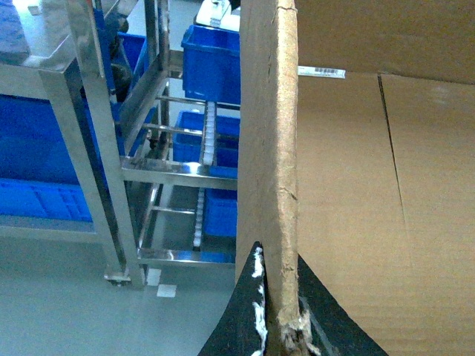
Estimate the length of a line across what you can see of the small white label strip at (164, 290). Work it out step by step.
Actual span ≈ 6.6 cm
Edge pixels: (158, 290), (175, 291)
Span in pixels = sqrt((175 - 158)^2 + (291 - 290)^2) = 17 px
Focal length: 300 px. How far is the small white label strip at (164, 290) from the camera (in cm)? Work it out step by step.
Distance = focal length * actual span / span in pixels = 300 * 6.6 / 17 = 116.5 cm
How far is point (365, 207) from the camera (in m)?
0.276
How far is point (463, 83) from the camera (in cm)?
33.9
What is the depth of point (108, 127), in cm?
55.6
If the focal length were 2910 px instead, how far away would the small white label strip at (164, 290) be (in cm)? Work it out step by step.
Distance = focal length * actual span / span in pixels = 2910 * 6.6 / 17 = 1129.8 cm
